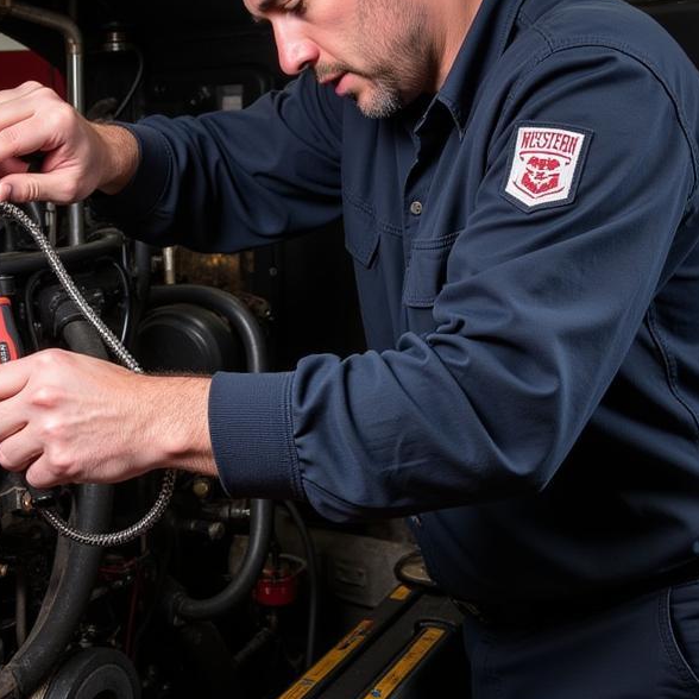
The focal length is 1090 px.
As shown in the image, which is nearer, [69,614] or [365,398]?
[365,398]

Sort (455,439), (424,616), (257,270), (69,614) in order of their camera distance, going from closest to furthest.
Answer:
(455,439)
(69,614)
(424,616)
(257,270)

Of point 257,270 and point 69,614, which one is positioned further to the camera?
point 257,270

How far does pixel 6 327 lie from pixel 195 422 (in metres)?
0.28

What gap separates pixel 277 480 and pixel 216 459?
5cm

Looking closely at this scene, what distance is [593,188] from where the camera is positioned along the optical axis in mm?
933

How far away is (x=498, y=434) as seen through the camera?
88 cm

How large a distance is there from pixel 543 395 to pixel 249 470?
0.81 ft

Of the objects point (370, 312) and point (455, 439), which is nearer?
point (455, 439)

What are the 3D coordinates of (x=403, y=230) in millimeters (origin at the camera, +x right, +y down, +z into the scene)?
(67, -150, 1375)

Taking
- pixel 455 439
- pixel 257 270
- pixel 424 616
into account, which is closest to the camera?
pixel 455 439

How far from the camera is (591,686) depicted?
1.30m

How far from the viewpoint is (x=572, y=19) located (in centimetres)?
109

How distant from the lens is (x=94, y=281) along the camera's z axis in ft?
5.05

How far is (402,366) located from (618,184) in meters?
0.24

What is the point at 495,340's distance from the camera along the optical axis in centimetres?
88

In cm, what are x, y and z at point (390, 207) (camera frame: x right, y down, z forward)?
(5, -18, 140)

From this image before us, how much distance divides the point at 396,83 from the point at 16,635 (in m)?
0.84

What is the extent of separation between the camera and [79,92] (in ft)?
5.52

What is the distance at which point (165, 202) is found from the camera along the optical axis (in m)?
1.50

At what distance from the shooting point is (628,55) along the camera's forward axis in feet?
3.32

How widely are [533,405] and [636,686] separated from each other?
548 mm

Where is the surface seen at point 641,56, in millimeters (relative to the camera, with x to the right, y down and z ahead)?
(265, -268, 1021)
